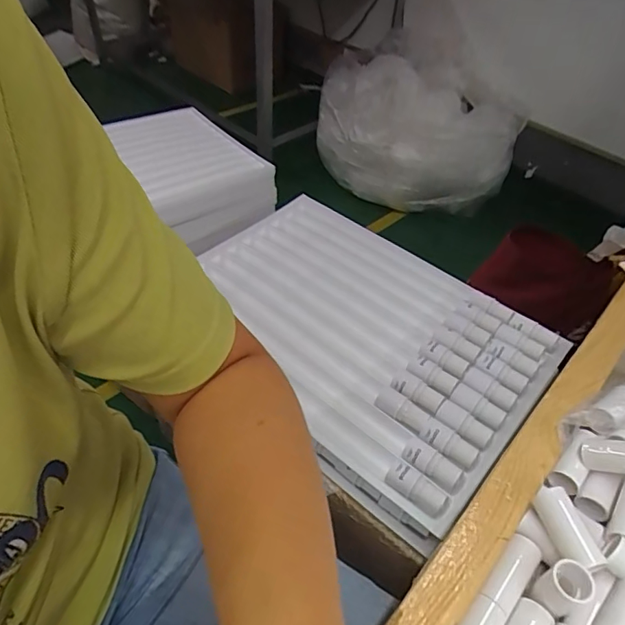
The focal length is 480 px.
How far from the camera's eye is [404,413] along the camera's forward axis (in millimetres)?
504

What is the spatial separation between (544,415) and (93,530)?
34.4 centimetres

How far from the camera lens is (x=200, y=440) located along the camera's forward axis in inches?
9.18

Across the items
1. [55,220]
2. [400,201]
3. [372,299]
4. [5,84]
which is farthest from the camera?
[400,201]

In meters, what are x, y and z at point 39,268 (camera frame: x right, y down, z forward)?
(-0.119, -0.019, 0.209)

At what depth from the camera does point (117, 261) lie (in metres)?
0.232

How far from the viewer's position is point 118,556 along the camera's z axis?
371 mm

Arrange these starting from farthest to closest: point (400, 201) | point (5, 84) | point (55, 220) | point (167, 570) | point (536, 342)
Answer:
point (400, 201)
point (536, 342)
point (167, 570)
point (55, 220)
point (5, 84)

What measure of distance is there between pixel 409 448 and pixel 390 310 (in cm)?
20.0

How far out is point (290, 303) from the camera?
621 millimetres

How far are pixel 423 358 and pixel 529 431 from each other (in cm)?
20.6

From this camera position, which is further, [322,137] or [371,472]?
[322,137]

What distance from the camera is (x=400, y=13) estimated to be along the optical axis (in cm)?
222.9

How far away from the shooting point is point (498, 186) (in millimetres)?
1500

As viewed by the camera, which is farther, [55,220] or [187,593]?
[187,593]

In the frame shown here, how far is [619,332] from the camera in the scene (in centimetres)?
40.8

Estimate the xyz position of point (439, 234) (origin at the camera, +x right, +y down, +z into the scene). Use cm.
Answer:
(43.3, -26.7, 163.7)

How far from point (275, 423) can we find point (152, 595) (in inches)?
9.35

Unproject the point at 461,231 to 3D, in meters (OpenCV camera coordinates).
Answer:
(0.502, -0.275, 1.615)

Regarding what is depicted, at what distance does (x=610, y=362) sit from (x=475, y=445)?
15.2 centimetres

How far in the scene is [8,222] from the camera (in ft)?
0.633

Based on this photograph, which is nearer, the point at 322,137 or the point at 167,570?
the point at 167,570

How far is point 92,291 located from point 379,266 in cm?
49.8
